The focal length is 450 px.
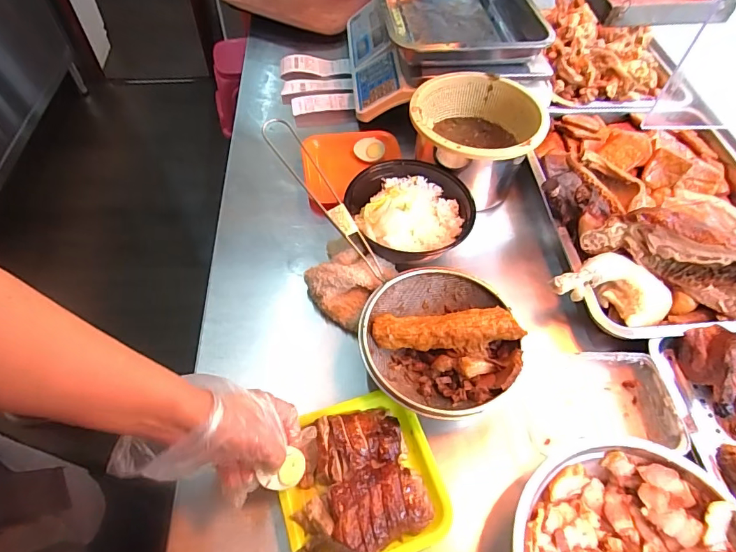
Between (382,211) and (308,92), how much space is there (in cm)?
37.1

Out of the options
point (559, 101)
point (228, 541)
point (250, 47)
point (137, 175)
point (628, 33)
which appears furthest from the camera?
point (137, 175)

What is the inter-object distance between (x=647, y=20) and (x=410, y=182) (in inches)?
12.60

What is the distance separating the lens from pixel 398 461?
18.30 inches

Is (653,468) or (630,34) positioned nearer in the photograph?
(653,468)

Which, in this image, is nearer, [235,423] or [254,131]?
[235,423]

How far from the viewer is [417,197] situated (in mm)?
632

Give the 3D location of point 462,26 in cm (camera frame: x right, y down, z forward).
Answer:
(17.4, -45.9, 83.9)

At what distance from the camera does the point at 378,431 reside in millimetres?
473

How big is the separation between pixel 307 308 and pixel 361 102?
428 millimetres

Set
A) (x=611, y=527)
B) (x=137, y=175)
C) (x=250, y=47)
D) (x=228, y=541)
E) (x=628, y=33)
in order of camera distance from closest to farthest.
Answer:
(x=611, y=527) < (x=228, y=541) < (x=628, y=33) < (x=250, y=47) < (x=137, y=175)

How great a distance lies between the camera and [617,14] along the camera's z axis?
16.67 inches

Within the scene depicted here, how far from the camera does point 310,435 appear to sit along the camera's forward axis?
441mm

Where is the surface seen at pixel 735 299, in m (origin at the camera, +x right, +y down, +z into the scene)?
(0.441, 0.029, 0.537)

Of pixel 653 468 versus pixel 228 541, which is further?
pixel 228 541

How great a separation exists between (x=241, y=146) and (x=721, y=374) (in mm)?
731

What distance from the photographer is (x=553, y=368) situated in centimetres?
56.9

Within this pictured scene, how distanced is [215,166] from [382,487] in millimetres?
1836

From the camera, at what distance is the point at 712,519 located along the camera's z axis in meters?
0.392

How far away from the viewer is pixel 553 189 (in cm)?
61.6

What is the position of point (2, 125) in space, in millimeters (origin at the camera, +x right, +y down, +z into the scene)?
(-1680, -693, 2129)

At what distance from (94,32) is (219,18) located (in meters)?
0.757

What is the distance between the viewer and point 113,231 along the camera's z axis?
1710 mm
